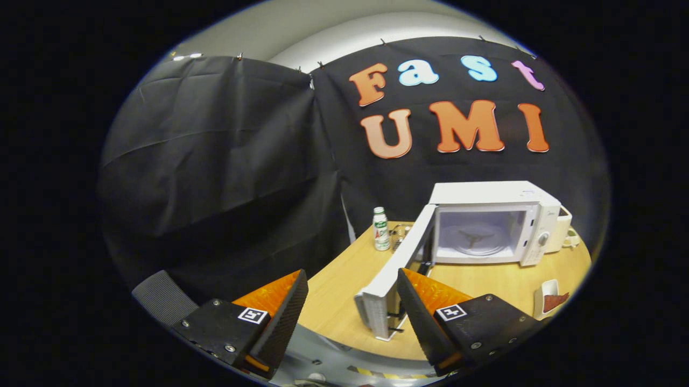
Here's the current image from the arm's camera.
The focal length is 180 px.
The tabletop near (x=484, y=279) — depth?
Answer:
Approx. 0.338 m
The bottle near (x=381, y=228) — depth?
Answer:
Approx. 0.635 m
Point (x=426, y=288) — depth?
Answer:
Approx. 0.099 m
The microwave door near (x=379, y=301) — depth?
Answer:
Approx. 0.192 m
